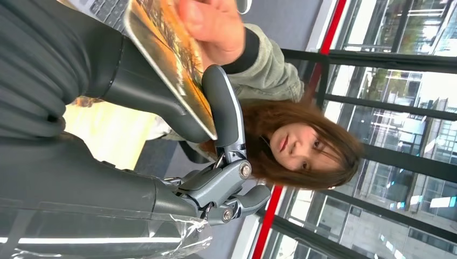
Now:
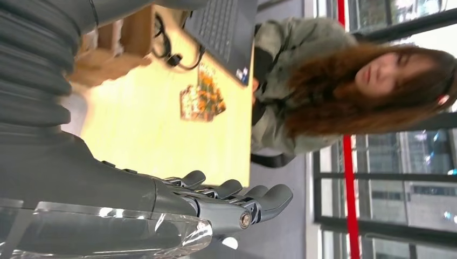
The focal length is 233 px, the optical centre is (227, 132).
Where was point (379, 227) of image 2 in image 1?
[309, 235]
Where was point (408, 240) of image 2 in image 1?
[327, 253]
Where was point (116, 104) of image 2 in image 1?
out of view
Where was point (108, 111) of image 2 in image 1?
out of view
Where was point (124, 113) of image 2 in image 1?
out of view
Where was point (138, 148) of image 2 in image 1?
out of view
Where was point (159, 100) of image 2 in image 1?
out of view
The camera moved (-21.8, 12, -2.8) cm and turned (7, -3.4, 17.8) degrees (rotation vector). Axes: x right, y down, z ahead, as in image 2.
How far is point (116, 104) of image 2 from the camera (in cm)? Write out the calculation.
Same point in image 1: out of view, so can't triangulate
Depth: about 34.5 cm
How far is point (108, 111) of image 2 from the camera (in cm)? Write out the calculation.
Same point in image 1: out of view, so can't triangulate
Depth: about 33.5 cm
